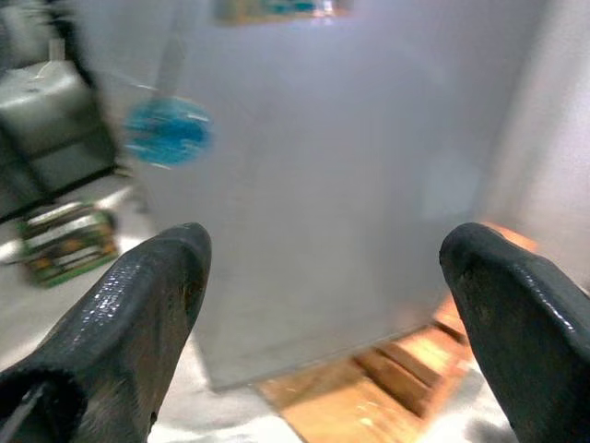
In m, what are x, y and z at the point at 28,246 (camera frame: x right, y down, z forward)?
(-0.758, 0.084, 1.040)

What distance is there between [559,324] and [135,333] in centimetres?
7.0

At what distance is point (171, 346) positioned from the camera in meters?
0.078

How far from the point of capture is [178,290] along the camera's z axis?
0.080m

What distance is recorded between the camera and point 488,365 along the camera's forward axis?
0.081 metres

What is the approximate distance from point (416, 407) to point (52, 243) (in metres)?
1.035

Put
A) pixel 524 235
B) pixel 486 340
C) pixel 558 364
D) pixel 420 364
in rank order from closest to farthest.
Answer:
pixel 558 364 < pixel 486 340 < pixel 420 364 < pixel 524 235

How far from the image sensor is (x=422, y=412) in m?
0.765

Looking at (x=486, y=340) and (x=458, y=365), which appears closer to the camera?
(x=486, y=340)

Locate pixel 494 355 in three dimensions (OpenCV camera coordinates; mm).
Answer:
(43, 30, 79)

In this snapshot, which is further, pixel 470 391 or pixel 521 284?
pixel 470 391

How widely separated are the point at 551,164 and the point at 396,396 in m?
0.633

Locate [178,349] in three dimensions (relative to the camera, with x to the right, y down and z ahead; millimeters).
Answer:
(-26, 30, 82)

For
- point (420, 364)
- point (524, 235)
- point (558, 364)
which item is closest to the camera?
point (558, 364)

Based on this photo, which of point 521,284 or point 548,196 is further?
point 548,196

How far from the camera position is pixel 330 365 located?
2.940 ft

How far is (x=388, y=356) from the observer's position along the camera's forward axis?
0.755 meters

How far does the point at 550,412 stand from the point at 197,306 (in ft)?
0.248

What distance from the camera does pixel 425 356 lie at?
0.712m

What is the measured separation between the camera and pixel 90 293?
0.064m

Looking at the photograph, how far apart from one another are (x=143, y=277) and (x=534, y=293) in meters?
0.071

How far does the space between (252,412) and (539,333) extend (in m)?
0.885

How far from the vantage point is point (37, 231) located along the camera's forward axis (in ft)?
3.524
